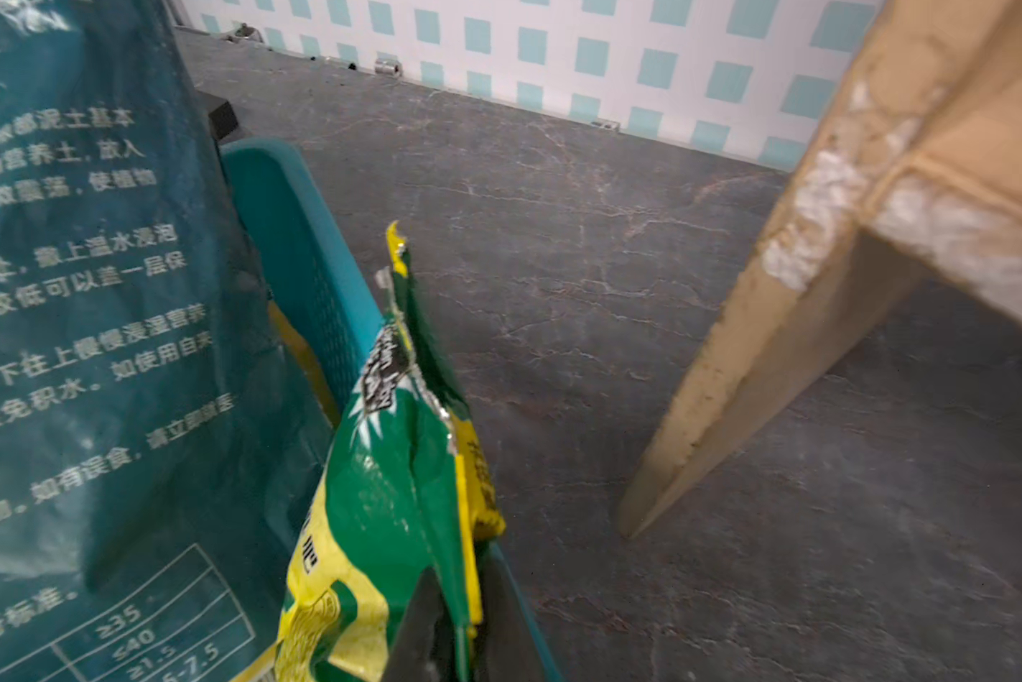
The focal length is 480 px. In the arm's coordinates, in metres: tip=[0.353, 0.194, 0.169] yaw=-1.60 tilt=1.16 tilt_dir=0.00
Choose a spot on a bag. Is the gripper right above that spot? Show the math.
Bag: at (59, 432)
Where the gripper would land: (465, 602)
Error right in the picture ≈ -0.101 m
Error up in the picture ≈ 0.034 m
Picture right, in the arm's axes = (cos(yaw), sin(yaw)) = (cos(-1.60), sin(-1.60)) = (-0.029, -1.000)
Picture up, in the arm's axes = (-sin(yaw), cos(yaw)) = (1.000, -0.029)
Move = error right × picture right + error up × picture up = -0.101 × (-0.029, -1.000) + 0.034 × (1.000, -0.029) = (0.037, 0.100) m
Target = tip + move = (0.353, 0.194) + (0.037, 0.100) = (0.390, 0.294) m
Distance to move = √(0.037² + 0.100²) = 0.107 m
Lined up (within 0.02 m)? 0.107 ≥ 0.02, so no
